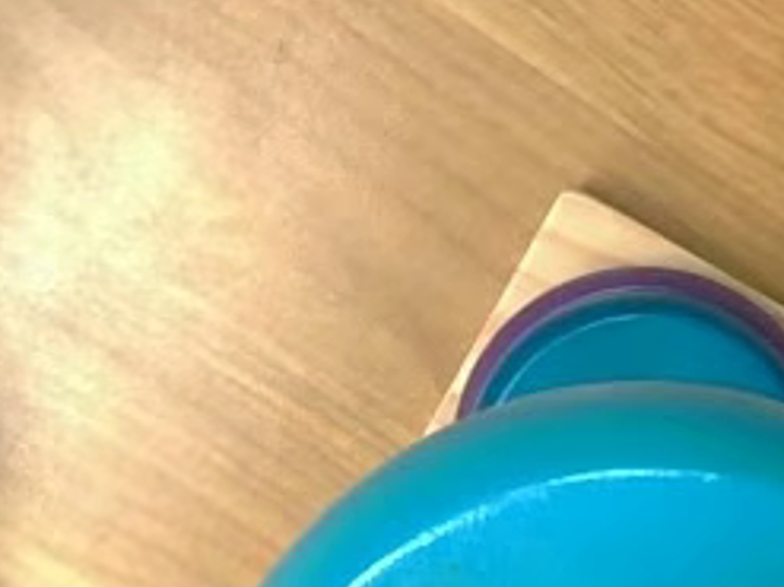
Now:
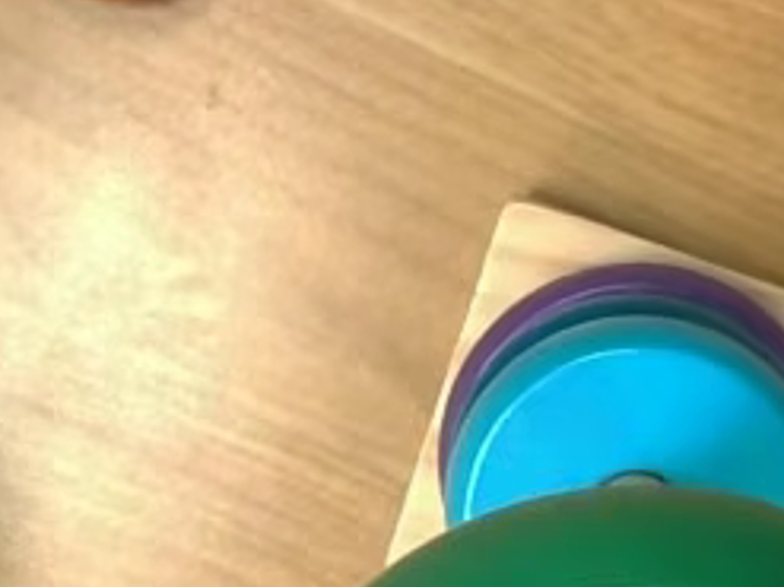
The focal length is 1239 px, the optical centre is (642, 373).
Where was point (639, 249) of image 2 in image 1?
[675, 256]
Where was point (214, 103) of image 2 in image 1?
[281, 58]
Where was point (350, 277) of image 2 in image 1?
[385, 244]
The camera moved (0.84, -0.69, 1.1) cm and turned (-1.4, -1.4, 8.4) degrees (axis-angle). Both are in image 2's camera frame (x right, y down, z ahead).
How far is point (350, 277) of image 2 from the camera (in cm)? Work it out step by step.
Match in image 1: (385, 244)
Lens distortion: small
Corrected for the turn = (385, 244) rotated by (1.4, 1.4, -8.4) degrees = (398, 251)
Disparity in x = 398 − 350 = 48 px
Pixels from centre = 398 − 642 = -244 px
Depth = (focal length × move right − pixels from centre × move ahead) / disparity = (1239 × 0.84 − (-244) × 1.1) / 48 = (1040.76 − (-268.4)) / 48 = 1309.16 / 48 = 27.3 cm
